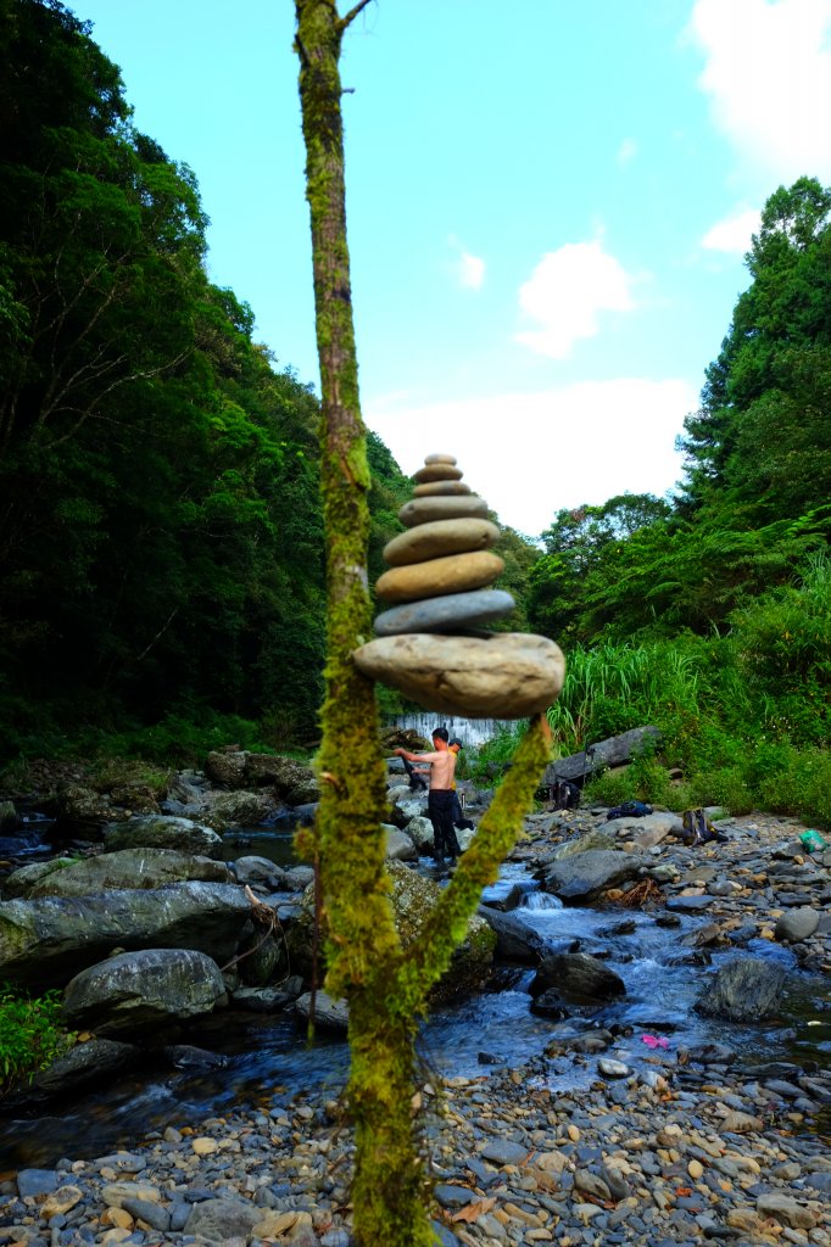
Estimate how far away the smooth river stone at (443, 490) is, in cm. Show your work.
Edges: (412, 490), (470, 488)
Real span ≈ 17.5 cm
Span in the image = √((470 - 412)² + (490 - 488)²) = 58 px
Focal length ≈ 780 px
Depth = focal length · real span / span in the image = 780 · 17.5 / 58 = 235.3 cm
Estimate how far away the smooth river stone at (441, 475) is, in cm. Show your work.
Edges: (413, 479), (463, 474)
Real span ≈ 15.5 cm
Span in the image = √((463 - 413)² + (479 - 474)²) = 50 px
Depth = focal length · real span / span in the image = 780 · 15.5 / 50 = 241.8 cm
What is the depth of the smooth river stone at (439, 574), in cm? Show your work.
Edges: (375, 591), (503, 565)
Real span ≈ 38.5 cm
Span in the image = √((503 - 375)² + (591 - 565)²) = 131 px
Depth = focal length · real span / span in the image = 780 · 38.5 / 131 = 229.2 cm
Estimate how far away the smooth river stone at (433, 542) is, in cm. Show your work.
Edges: (382, 553), (498, 529)
Real span ≈ 34.8 cm
Span in the image = √((498 - 382)² + (553 - 529)²) = 118 px
Depth = focal length · real span / span in the image = 780 · 34.8 / 118 = 230.0 cm
